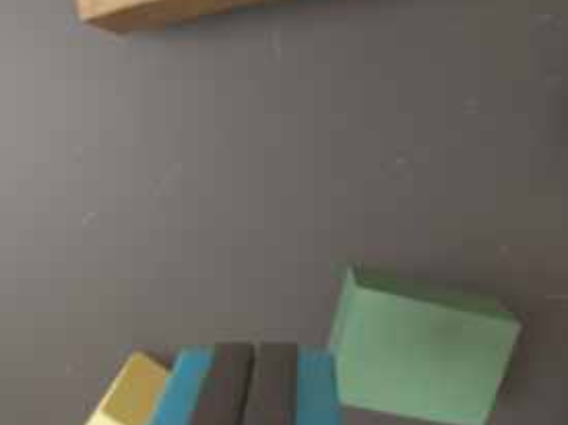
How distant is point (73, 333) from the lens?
0.688ft

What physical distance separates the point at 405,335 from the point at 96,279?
4.13 inches

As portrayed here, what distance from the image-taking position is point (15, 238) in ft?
0.67

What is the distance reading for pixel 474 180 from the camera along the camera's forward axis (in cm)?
19.8

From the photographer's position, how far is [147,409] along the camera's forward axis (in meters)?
0.18

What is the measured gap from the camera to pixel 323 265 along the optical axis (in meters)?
0.20

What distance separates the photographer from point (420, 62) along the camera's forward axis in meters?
0.19

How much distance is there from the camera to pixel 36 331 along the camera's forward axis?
0.688ft

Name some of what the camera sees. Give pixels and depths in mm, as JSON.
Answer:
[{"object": "block", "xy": [420, 347], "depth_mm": 181}]

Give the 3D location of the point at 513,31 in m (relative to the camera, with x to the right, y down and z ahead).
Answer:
(0.074, -0.060, 0.189)

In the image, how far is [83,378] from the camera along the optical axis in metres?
0.21

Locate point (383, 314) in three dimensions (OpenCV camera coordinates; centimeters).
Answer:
(2.9, 3.0, 17.9)
